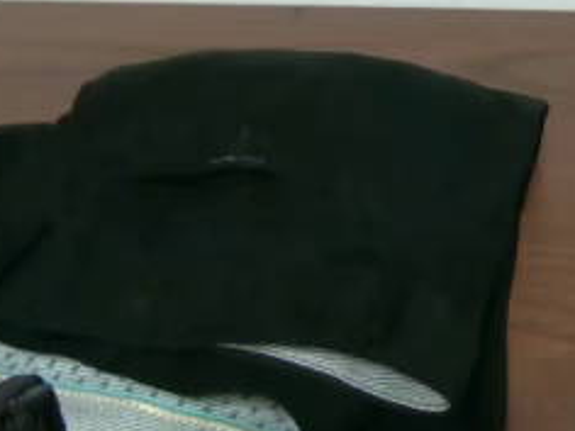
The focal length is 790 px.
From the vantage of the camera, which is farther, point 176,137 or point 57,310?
point 176,137

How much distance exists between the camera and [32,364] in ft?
0.991

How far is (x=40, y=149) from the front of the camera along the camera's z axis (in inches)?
16.32

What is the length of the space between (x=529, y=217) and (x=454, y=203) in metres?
0.060

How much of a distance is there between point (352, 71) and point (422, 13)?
18.6 cm

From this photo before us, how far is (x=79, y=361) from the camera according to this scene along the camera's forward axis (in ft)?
0.973

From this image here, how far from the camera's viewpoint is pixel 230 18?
62.1 cm

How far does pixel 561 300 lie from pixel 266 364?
141 millimetres

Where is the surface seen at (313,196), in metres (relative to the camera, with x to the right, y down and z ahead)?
(0.012, -0.009, 0.339)

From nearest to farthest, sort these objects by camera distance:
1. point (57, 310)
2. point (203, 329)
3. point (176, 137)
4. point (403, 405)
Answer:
point (403, 405)
point (203, 329)
point (57, 310)
point (176, 137)

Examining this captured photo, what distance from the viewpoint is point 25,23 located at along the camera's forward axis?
654mm

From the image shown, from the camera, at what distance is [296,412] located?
253mm

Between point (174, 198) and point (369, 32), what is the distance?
0.883ft

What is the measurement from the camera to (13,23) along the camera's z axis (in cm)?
65.7

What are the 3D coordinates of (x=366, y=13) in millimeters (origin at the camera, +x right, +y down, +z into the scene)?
(61, -155, 598)

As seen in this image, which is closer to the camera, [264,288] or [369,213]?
[264,288]

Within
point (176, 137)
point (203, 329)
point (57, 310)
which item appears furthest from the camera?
point (176, 137)

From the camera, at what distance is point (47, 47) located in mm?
614

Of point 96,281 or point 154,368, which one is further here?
point 96,281

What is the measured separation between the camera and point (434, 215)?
333 mm

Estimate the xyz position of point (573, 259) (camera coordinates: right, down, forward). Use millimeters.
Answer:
(131, 21, 350)

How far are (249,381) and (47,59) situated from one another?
399 millimetres

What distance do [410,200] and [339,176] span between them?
3.4cm
